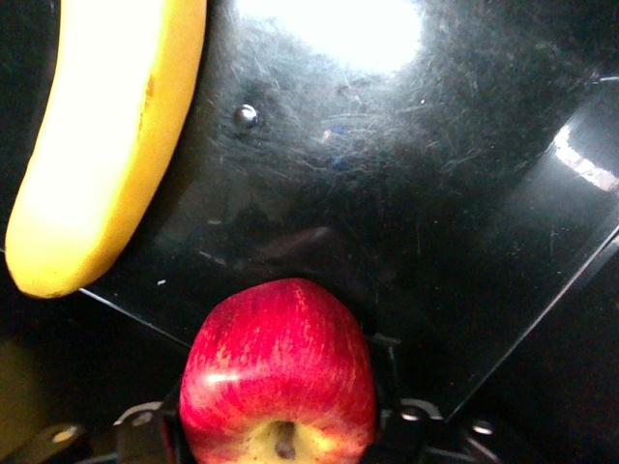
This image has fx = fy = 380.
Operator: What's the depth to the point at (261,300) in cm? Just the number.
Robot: 13.3
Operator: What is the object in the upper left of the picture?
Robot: It is a yellow banana.
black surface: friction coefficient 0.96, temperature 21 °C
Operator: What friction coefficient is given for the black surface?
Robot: 0.96
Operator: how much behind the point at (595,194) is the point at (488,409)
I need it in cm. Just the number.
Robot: 3.3
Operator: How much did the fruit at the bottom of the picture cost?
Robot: The photo doesn't show a price, so I can't tell.
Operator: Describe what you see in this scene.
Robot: A red apple sits at the bottom of the view, by the dark parts of a gripper, and a yellow banana is at the upper left. Both are seen against a shiny black surface with scratches and bright reflections.
